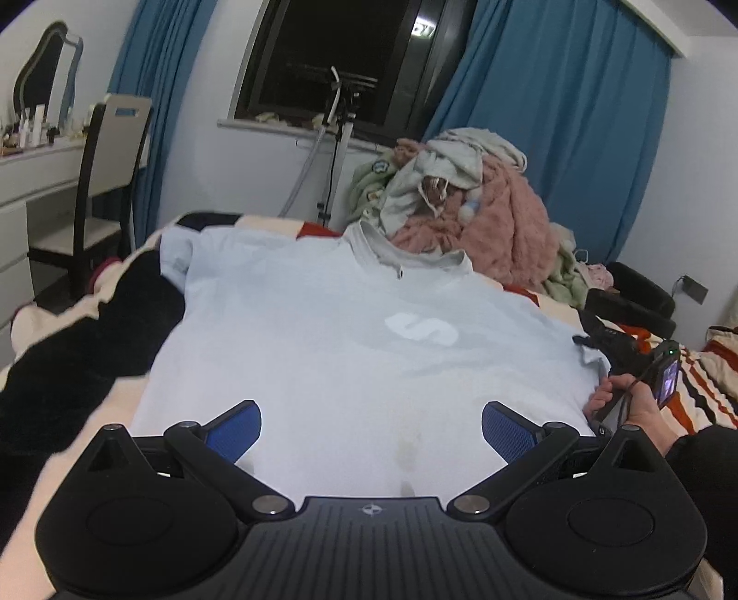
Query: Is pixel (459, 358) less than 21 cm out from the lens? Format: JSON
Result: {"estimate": false}
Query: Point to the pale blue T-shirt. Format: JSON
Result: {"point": [332, 351]}
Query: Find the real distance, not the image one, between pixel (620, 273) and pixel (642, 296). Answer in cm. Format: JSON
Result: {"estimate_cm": 24.3}
